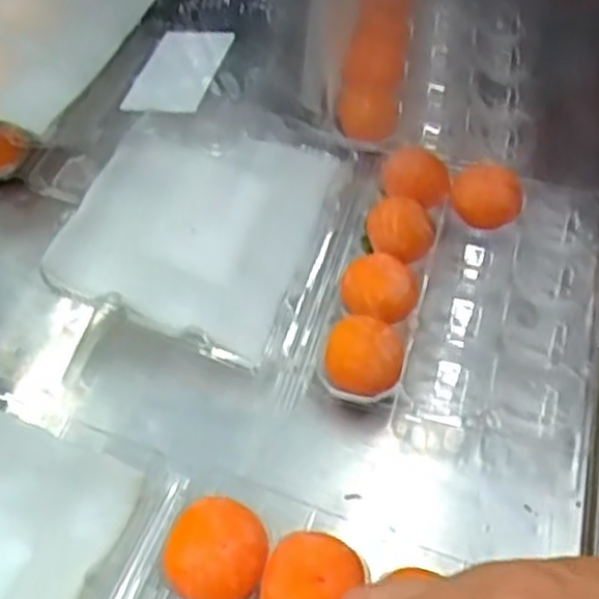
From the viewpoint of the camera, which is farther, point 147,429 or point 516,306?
point 516,306

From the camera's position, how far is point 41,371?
52.3 cm

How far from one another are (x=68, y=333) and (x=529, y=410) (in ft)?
0.98

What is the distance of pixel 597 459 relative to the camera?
47.6cm

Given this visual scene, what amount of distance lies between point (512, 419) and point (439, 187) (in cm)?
17.0

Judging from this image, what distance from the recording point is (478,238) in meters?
0.58

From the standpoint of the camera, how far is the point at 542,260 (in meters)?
0.58

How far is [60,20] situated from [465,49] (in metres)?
0.34

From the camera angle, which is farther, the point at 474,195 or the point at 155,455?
the point at 474,195

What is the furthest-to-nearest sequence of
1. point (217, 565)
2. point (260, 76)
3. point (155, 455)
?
point (260, 76), point (155, 455), point (217, 565)

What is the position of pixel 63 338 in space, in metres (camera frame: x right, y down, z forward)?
(-0.155, 0.026, 0.539)

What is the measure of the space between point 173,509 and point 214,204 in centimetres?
21.2

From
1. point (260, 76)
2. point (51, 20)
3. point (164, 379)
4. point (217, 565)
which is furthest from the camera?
point (260, 76)

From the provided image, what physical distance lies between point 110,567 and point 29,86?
337 mm

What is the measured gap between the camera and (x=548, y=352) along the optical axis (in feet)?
1.76

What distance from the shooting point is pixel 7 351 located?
536 mm

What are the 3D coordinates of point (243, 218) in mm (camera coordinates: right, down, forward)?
(-39, -56, 569)

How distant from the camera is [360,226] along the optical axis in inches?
22.91

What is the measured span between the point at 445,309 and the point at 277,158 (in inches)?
6.65

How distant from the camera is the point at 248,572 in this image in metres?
0.42

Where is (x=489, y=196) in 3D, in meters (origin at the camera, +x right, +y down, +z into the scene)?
(0.131, -0.071, 0.567)

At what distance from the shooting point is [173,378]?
53.8 cm

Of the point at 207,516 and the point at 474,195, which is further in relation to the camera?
the point at 474,195
